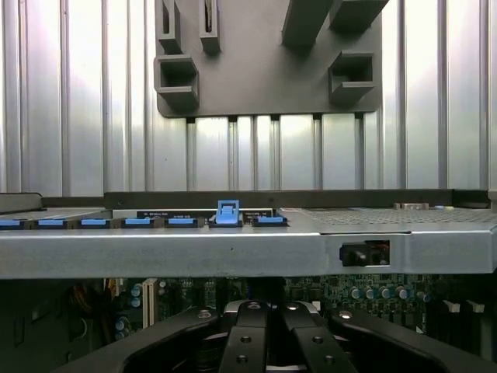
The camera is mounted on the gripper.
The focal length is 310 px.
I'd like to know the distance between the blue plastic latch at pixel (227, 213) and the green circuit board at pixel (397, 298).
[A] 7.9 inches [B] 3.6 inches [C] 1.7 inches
[A]
